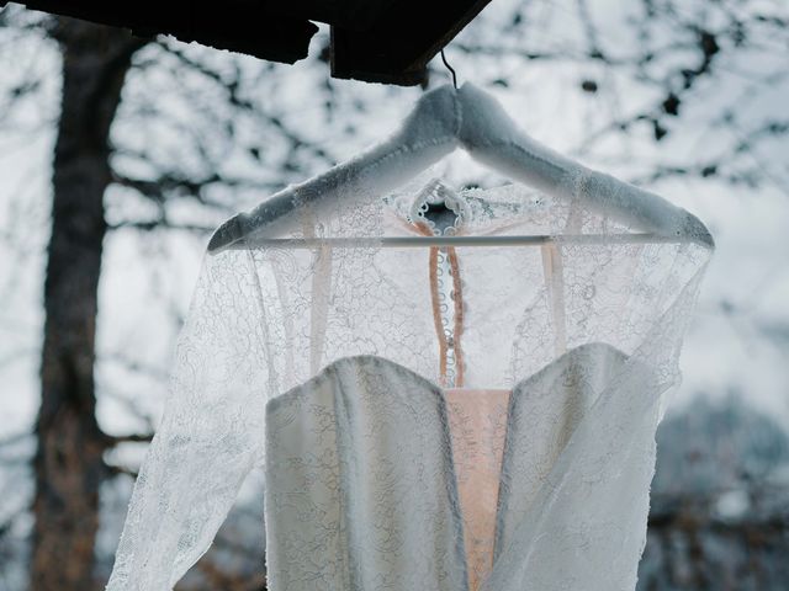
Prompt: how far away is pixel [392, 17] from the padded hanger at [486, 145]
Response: I get 0.5 ft.

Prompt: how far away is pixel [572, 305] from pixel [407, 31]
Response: I get 0.9 ft.

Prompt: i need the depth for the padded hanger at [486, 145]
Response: 4.0 ft or so.

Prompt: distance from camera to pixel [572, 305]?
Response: 4.2 ft, roughly.

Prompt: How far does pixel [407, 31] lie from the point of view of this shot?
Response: The camera is 4.2 ft from pixel [407, 31].

